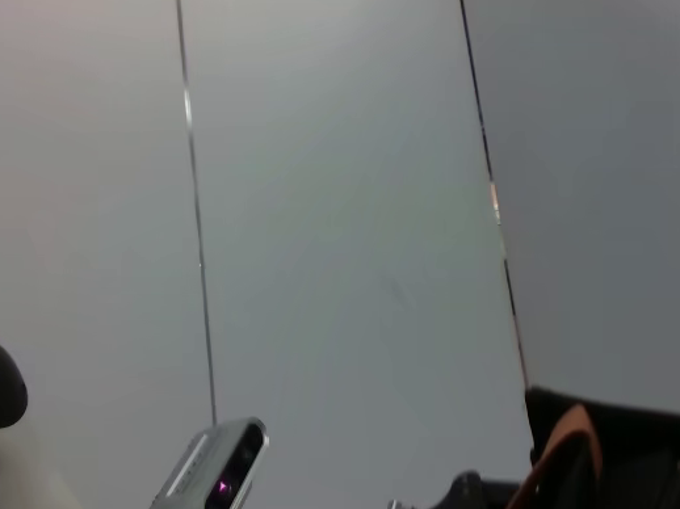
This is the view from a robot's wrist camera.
(1) I'm checking: the spot at pixel (378, 360) further than 500 mm from the camera? Return JSON.
Solution: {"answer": true}
(2) which of the spot at pixel (318, 24) and the spot at pixel (618, 177) does the camera see from farther away
Return JSON.
Solution: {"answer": "spot at pixel (318, 24)"}
(3) What's the length of the vector from the spot at pixel (618, 177) to the spot at pixel (166, 248) in mm? Return JSON.
Solution: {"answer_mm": 478}
(4) Camera-to-spot at pixel (386, 99) range in mm? Return JSON.
Solution: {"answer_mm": 983}
(5) How far into the scene is the spot at pixel (166, 248), counting from the camera in mm? Return JSON.
Solution: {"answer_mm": 869}
